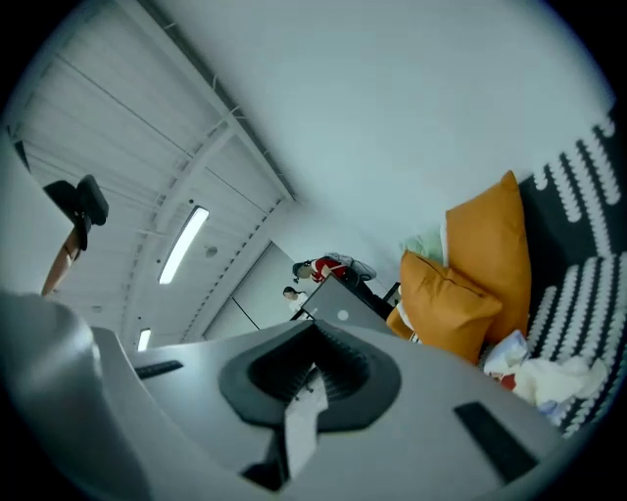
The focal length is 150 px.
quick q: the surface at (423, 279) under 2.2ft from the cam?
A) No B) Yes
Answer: B
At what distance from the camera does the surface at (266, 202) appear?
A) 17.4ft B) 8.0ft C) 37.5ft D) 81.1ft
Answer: B
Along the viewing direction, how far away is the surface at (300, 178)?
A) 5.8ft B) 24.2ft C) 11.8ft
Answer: A
